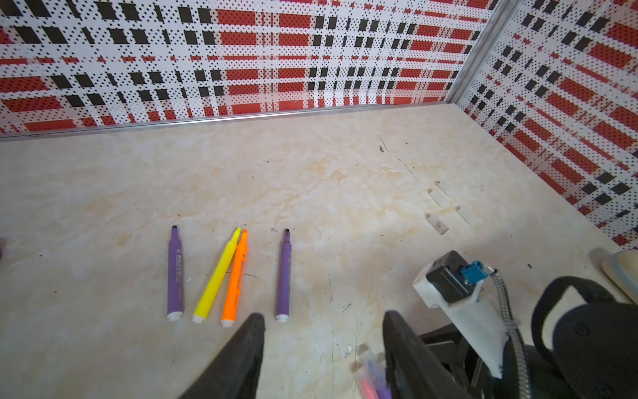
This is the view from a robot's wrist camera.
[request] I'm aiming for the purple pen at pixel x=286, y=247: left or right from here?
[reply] left
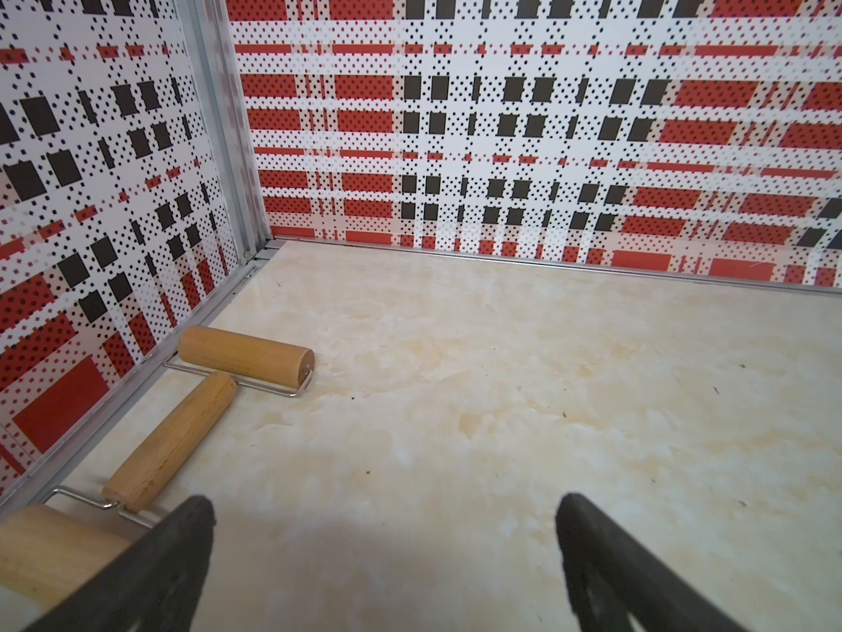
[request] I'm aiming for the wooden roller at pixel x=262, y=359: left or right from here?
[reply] left
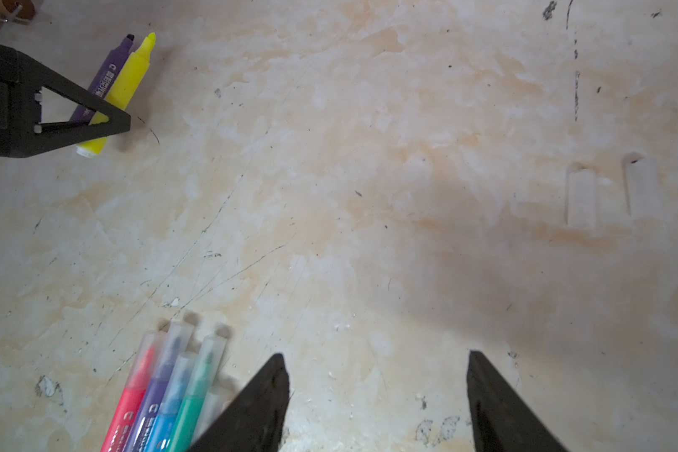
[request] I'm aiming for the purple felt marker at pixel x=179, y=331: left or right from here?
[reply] left
